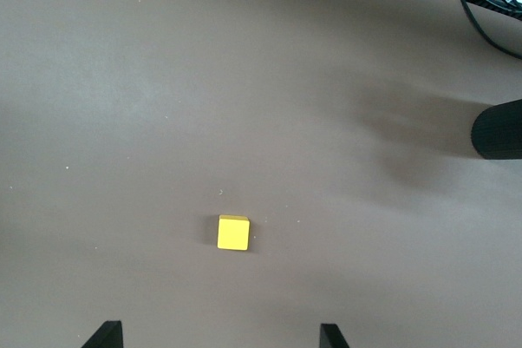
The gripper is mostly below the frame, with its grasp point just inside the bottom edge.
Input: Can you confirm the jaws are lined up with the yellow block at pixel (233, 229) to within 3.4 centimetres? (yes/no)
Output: yes
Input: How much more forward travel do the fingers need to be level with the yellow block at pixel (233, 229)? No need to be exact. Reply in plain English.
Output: I'd say 39 centimetres.
